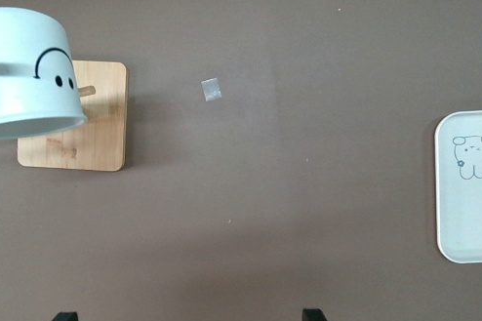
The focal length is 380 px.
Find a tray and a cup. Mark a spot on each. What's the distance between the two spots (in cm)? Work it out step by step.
Tray: pixel (479, 144), depth: about 54.2 cm
Cup: pixel (17, 88), depth: about 28.1 cm
Gap in the image plane: about 53.0 cm
Depth gap = 54.2 - 28.1 = 26.1 cm
Distance = sqrt(gap in the image plane^2 + depth gap^2) = sqrt(53.0^2 + 26.1^2) = 59.1 cm
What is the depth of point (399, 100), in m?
0.546
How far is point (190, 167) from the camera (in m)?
0.565
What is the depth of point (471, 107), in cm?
54.2
